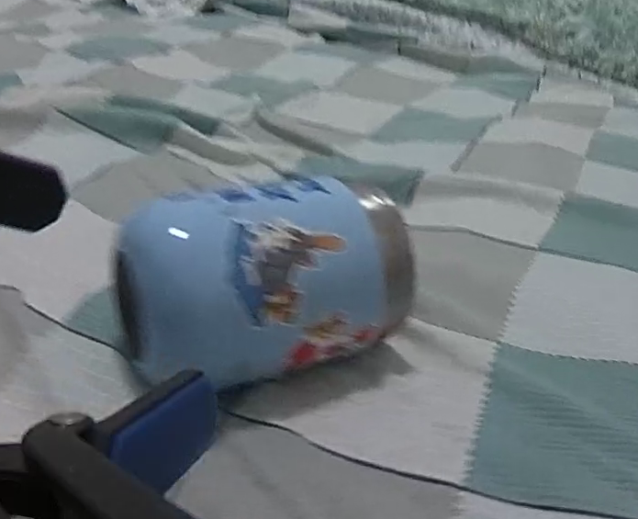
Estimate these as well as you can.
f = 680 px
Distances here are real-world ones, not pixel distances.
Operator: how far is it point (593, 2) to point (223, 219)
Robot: Around 87.9cm.
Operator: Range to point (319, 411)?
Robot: Around 27.3cm.
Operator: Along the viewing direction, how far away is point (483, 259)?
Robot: Around 38.7cm.
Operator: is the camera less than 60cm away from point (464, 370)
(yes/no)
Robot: Yes.
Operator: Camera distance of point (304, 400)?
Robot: Around 27.9cm.
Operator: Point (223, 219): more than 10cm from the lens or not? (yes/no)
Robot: Yes.
